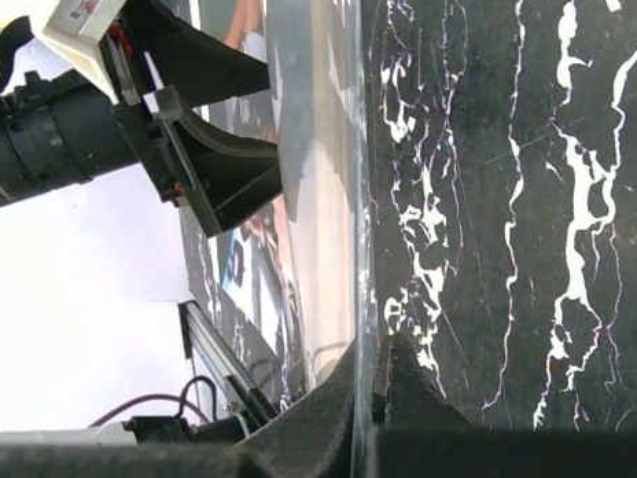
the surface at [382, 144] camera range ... 0.337 meters
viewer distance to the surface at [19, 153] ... 0.343 meters
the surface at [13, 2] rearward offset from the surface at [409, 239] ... 0.386 meters
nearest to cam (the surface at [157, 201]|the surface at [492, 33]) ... the surface at [492, 33]
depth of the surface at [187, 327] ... 0.974 meters
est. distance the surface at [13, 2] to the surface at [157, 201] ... 0.294 meters
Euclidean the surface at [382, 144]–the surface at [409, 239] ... 0.056 meters
